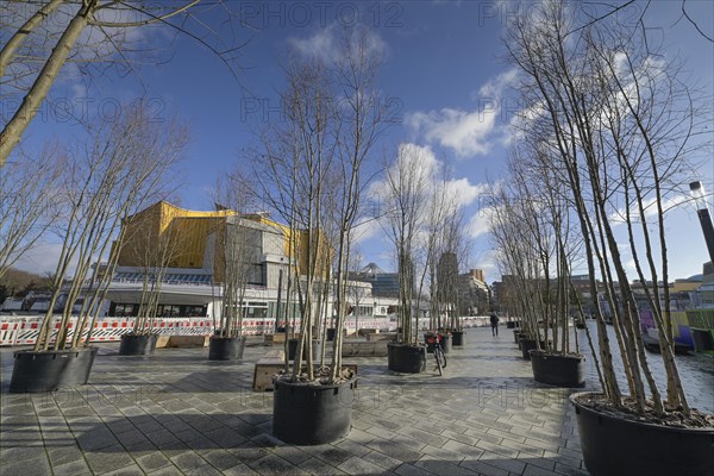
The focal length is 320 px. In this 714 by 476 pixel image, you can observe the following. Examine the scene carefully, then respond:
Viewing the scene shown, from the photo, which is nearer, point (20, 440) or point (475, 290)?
point (20, 440)

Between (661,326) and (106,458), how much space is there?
593 centimetres

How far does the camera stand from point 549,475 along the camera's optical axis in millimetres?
3188

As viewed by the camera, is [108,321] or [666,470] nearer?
[666,470]

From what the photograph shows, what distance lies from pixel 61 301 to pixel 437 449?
152 ft

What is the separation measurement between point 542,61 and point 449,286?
51.4 ft

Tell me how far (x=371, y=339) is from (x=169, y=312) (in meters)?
25.1

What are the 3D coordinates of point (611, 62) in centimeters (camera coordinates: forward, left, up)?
(398, -311, 215)

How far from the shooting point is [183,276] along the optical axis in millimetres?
39656

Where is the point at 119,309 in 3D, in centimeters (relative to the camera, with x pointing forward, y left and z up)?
(3105, 2268, -688)

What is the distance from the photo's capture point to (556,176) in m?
5.09

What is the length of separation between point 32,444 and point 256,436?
7.92 ft

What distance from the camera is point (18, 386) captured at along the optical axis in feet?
18.6

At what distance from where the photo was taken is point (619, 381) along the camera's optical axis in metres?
8.42

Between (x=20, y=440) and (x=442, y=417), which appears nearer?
(x=20, y=440)

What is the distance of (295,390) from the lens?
12.5 feet

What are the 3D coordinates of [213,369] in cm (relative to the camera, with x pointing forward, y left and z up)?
(868, 383, -351)

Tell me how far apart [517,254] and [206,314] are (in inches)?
1147

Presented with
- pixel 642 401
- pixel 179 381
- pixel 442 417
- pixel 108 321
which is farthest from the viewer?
pixel 108 321

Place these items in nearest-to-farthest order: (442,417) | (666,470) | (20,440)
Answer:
1. (666,470)
2. (20,440)
3. (442,417)

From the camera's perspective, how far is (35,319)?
14.0 m

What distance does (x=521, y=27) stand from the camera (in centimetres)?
418

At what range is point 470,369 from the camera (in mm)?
9578
